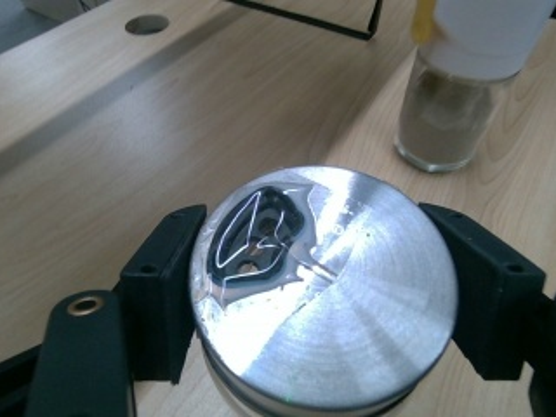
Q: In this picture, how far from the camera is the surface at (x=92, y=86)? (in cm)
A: Depth: 39.2 cm.
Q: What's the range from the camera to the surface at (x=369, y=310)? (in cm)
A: Around 7.9 cm.
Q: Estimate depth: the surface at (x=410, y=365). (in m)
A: It's roughly 0.072 m from the lens.
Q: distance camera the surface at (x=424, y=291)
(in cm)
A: 8.2 cm.
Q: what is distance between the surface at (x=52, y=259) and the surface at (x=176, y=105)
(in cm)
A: I get 18.5 cm.
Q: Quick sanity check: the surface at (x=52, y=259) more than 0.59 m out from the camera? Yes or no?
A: No.
